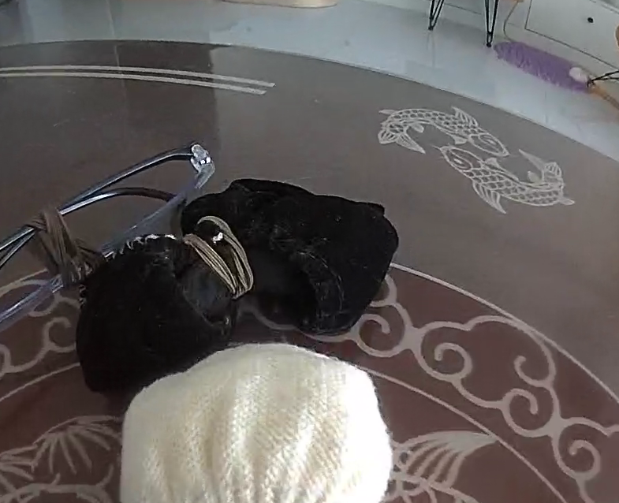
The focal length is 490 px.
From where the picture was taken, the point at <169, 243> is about 13.0 centimetres away.
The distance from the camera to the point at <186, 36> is 191.5 centimetres.
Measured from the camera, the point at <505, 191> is 23.2 centimetres away.
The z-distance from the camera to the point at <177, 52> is 34.8 centimetres.
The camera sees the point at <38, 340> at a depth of 15.0 centimetres.
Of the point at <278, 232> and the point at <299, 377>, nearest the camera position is the point at <299, 377>.
